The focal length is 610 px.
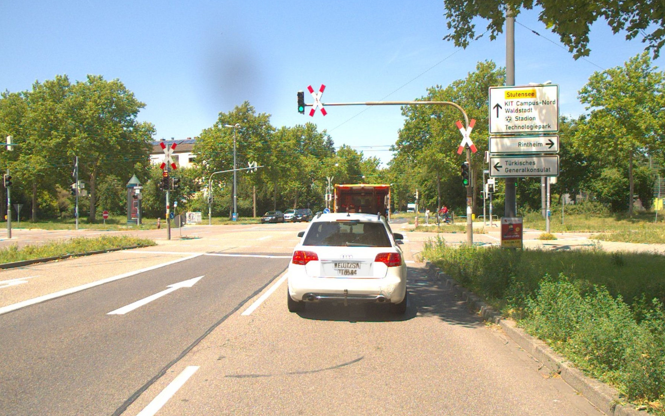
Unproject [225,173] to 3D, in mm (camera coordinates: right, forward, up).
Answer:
(-13040, 74271, 4029)

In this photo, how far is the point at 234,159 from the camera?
7887cm

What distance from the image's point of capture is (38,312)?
8.83 metres

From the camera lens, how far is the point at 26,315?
28.6ft

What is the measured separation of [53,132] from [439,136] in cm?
4206

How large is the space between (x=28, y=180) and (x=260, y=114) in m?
28.0

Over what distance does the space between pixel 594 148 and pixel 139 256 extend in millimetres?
43401

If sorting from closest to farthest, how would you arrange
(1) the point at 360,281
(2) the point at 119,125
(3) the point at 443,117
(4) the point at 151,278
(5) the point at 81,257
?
(1) the point at 360,281, (4) the point at 151,278, (5) the point at 81,257, (3) the point at 443,117, (2) the point at 119,125

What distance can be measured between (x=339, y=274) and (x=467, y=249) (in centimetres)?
1135

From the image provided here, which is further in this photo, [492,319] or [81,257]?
[81,257]

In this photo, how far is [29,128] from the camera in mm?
66585

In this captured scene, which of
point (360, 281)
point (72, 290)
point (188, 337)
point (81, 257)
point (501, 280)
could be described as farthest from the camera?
point (81, 257)

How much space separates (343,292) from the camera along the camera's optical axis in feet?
26.1

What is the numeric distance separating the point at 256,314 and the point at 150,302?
216cm

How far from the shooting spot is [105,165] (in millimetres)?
66579

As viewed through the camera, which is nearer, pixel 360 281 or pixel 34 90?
pixel 360 281

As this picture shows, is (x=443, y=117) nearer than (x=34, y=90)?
Yes

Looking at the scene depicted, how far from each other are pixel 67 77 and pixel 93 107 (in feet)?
24.5

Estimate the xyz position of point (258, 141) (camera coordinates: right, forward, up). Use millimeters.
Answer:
(-9194, 75127, 7799)

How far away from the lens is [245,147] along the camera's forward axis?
77.1 meters

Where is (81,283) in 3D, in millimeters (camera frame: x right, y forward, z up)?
(-5006, 12241, -1442)

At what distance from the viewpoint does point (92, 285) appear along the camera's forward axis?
39.1ft

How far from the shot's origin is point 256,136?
7574 cm
